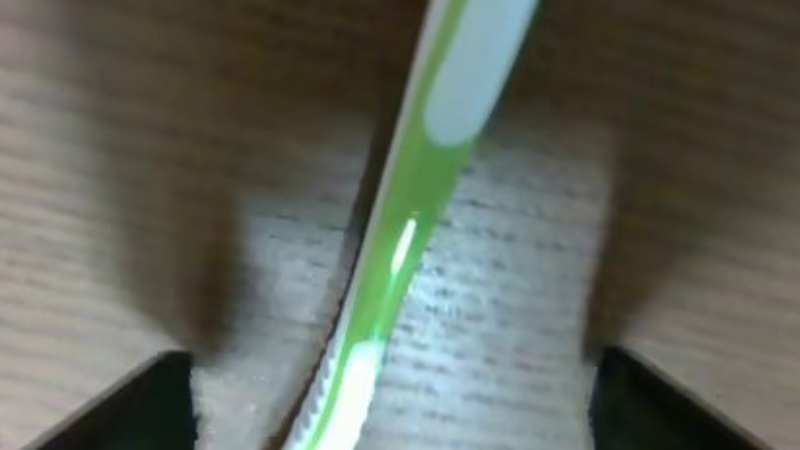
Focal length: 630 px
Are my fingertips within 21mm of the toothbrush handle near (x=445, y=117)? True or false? False
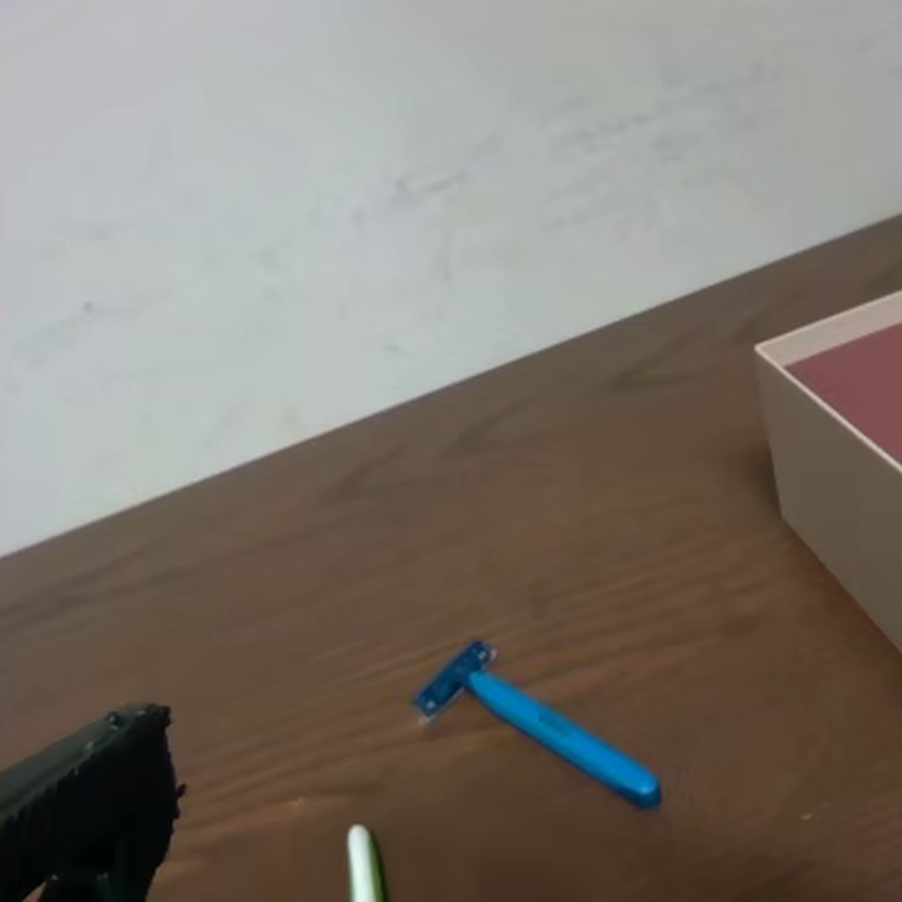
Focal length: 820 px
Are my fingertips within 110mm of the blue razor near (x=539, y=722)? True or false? False
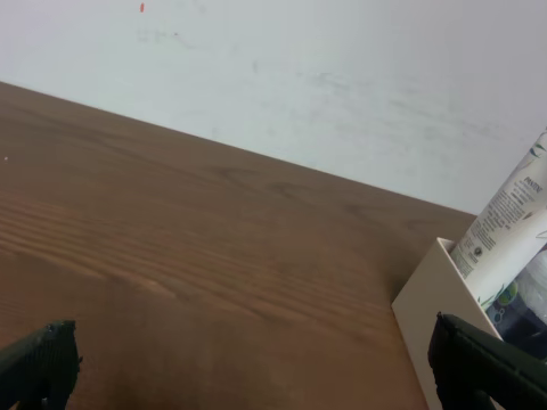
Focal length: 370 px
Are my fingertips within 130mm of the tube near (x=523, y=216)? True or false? False
